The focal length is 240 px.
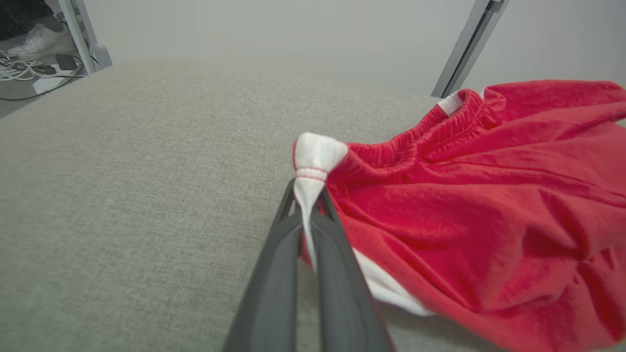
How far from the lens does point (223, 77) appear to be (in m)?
0.328

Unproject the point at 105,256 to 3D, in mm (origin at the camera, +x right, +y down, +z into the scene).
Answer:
(-114, 49, 129)

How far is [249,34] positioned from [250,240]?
633 millimetres

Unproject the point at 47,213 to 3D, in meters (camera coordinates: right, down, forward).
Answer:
(-0.166, 0.028, 0.142)

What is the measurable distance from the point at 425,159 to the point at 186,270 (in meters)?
0.181

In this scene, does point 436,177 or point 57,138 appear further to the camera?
point 57,138

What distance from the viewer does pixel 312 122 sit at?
25.0 centimetres

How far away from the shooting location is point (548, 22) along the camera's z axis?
0.509 meters

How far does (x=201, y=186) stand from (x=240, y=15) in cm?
58.9

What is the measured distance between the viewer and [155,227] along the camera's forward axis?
14.5 cm

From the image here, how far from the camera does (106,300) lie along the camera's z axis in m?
0.115

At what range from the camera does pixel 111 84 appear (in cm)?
28.2

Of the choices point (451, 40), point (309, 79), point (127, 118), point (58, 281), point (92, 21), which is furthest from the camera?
point (92, 21)

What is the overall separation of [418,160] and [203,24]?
0.684 metres

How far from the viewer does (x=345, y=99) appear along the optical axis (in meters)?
0.307

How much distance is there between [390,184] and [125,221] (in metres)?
0.173

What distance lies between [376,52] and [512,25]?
1.006 feet

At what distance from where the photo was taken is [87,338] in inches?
4.05

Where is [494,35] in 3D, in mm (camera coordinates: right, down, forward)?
(428, -314, 546)

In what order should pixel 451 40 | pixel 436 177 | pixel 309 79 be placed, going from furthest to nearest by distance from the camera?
pixel 451 40, pixel 309 79, pixel 436 177

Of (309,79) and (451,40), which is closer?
(309,79)

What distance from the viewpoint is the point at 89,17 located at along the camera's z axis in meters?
0.648
